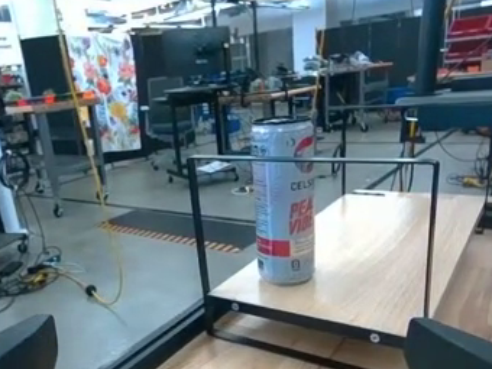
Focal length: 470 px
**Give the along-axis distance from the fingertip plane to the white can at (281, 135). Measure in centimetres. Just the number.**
32.4

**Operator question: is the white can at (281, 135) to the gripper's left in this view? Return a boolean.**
False

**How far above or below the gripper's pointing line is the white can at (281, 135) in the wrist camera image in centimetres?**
up 1.5

